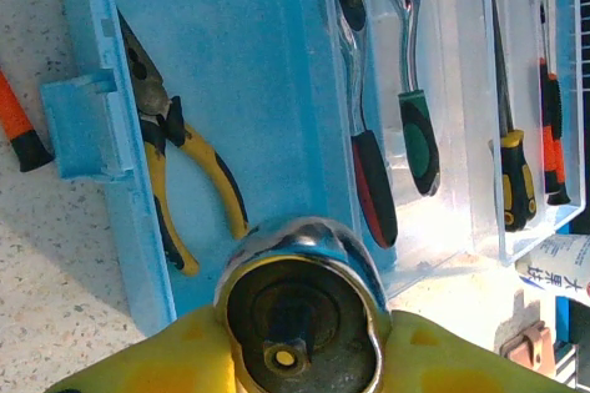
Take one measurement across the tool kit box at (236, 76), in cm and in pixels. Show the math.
Physical span ≈ 25.1 cm
Edges: (46, 108), (490, 35)
Apparent span = √((490 − 46)² + (108 − 35)²) = 450 px
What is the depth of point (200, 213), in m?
0.293
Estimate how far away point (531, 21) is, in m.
0.312
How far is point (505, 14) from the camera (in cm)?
29.7
